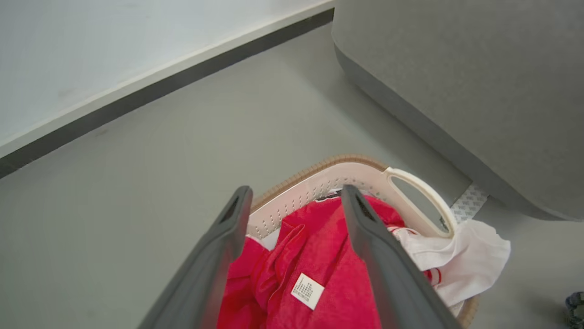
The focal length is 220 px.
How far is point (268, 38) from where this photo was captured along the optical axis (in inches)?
24.07

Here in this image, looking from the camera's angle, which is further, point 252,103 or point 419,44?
point 252,103

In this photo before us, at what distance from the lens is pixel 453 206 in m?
0.427

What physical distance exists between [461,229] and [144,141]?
60.0 centimetres

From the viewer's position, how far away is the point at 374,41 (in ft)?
1.306

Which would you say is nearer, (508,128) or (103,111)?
(508,128)

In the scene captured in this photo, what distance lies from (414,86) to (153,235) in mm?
540

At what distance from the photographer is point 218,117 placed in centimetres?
53.5

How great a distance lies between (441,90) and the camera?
34.6 cm

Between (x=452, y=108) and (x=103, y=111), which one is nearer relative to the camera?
(x=452, y=108)

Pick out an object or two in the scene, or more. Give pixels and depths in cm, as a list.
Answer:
- small white label (308,289): 25.8 cm

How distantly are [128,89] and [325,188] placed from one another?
493 mm

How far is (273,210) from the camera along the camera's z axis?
30.5 cm

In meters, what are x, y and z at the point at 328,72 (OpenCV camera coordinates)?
(0.099, -0.279, 0.606)

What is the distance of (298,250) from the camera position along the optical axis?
0.301m

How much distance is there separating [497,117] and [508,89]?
0.136ft

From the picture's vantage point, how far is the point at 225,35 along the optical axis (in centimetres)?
54.5

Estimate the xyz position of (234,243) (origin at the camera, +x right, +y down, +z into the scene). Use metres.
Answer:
(-0.021, 0.025, 0.082)
